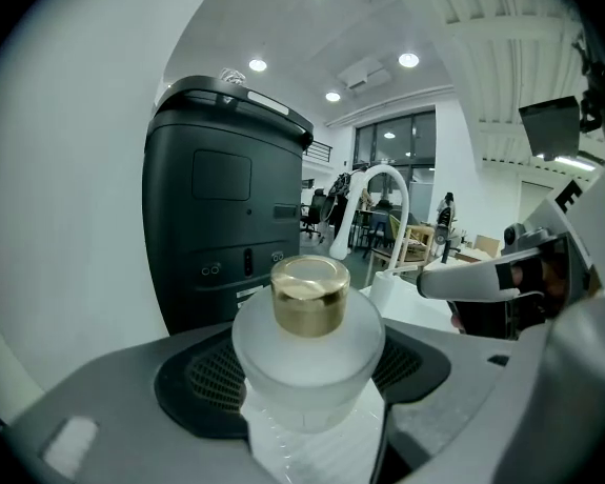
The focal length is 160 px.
Operator: Pixel <308, 226> and the frosted bottle @ <308, 337>: which of them is farther from the lens?
Robot: Pixel <308, 226>.
Operator: Depth check: which is nearer the camera, the gold cap @ <310, 293> or pixel <184, 251>?
Robot: The gold cap @ <310, 293>.
Operator: Please tell me the depth of pixel <359, 225> as seen from the camera.
Robot: About 11.1 feet.
Operator: Tell me the distance from the viewpoint to pixel <264, 225>.
Robot: About 1.6 feet.
Operator: Looking at this photo, what's the depth of pixel <303, 249>?
Robot: About 9.4 feet.
Operator: How far is the frosted bottle @ <308, 337> to pixel <359, 225>?
Robot: About 11.8 feet.
Operator: the depth at pixel <318, 237>?
Robot: About 12.0 feet.
